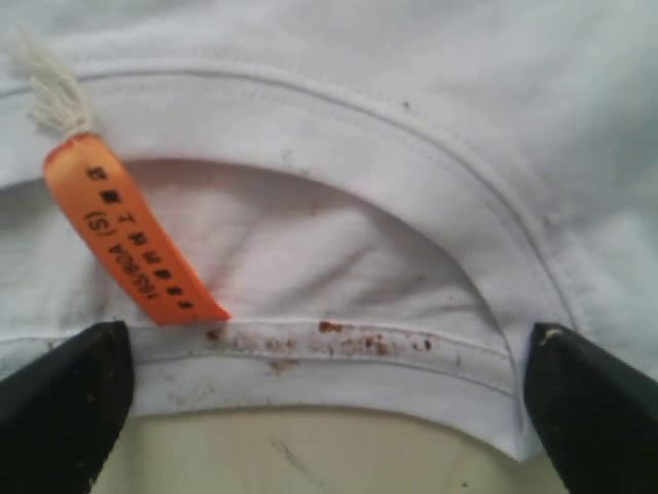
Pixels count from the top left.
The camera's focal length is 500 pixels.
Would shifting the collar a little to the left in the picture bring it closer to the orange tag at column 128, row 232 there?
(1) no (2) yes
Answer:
(2) yes
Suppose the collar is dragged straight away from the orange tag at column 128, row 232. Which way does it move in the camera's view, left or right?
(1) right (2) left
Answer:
(1) right
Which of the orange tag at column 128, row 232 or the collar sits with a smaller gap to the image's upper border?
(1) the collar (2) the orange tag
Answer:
(2) the orange tag
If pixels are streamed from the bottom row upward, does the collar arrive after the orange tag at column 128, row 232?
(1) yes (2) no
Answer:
(2) no
